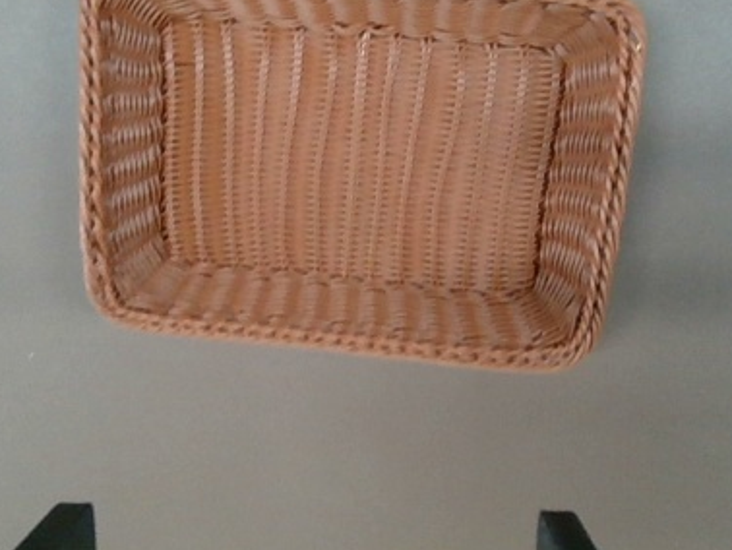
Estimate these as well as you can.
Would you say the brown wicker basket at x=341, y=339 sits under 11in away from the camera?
No.

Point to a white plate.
No white plate in view, so I can't say.

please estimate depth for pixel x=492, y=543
Estimated at 23.8in.

